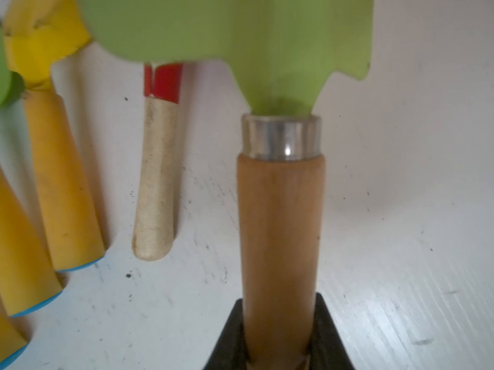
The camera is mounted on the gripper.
Longest visible extent of the wooden handle at column 152, row 231 in cm? Digits only.
8.7

Estimate how far from the lens the wooden handle at column 152, row 231 is. [cm] Digits only.
12.4

